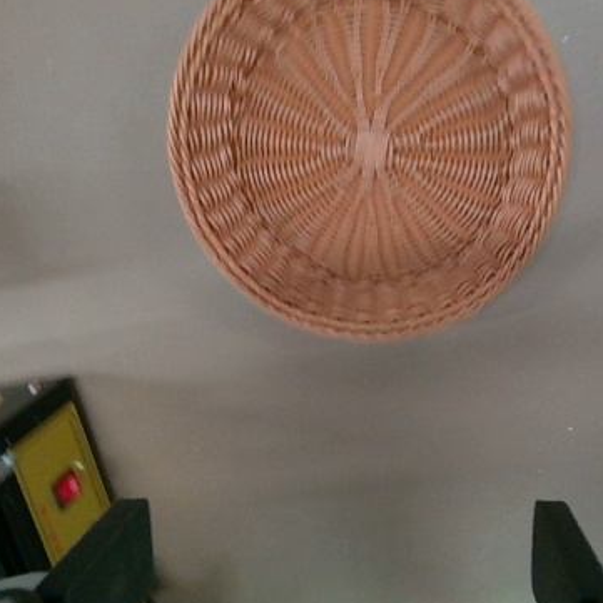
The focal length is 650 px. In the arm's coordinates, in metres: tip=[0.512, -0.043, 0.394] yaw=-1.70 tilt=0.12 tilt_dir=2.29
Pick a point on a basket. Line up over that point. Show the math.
Basket: pixel (369, 111)
Going straight down, the gripper lands at: (415, 247)
Error right in the picture ≈ -0.034 m
Error up in the picture ≈ 0.107 m
Picture right, in the arm's axes = (cos(yaw), sin(yaw)) = (cos(-1.70), sin(-1.70)) = (-0.129, -0.992)
Picture up, in the arm's axes = (-sin(yaw), cos(yaw)) = (0.992, -0.129)
Move = error right × picture right + error up × picture up = -0.034 × (-0.129, -0.992) + 0.107 × (0.992, -0.129) = (0.111, 0.020) m
New position = tip + move = (0.512, -0.043) + (0.111, 0.020) = (0.623, -0.023) m
Distance to move = √(0.111² + 0.020²) = 0.113 m
Lined up to begin with (within 0.02 m)? 0.113 ≥ 0.02, so no
